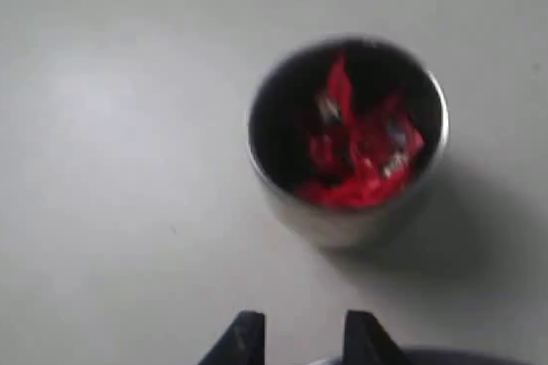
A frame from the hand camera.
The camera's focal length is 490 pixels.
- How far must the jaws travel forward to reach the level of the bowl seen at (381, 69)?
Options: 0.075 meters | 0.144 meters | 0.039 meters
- 0.075 meters
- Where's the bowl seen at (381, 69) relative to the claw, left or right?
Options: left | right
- right
